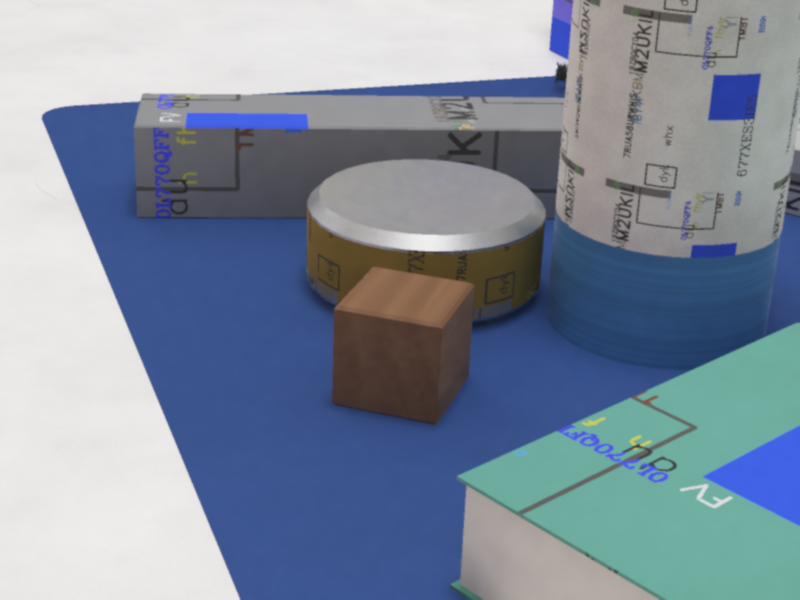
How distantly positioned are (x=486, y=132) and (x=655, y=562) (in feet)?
0.952

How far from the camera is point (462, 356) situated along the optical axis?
1.521 ft

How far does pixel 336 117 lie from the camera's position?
59.5 cm

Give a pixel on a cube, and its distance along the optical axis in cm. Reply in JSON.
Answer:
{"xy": [402, 344], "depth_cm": 44.0}

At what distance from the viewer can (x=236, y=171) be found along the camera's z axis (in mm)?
588

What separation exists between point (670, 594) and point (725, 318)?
182 mm

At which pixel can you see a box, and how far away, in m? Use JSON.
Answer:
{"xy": [322, 140], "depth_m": 0.586}

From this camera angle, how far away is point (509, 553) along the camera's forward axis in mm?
355

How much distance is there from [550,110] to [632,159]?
155 millimetres

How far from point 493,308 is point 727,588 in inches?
7.90

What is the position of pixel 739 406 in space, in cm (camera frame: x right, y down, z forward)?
(9.1, 2.8, 39.7)

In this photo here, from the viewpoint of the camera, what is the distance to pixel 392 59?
0.827m

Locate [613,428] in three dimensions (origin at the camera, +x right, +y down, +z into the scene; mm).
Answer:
(55, 33, 384)

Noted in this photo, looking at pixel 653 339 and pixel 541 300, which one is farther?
pixel 541 300

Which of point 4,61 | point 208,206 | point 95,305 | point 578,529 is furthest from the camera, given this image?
point 4,61

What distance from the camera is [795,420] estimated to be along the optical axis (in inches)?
15.41

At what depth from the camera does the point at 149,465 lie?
42.2 cm

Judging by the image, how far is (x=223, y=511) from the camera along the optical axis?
0.401 metres

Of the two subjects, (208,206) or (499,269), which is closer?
(499,269)
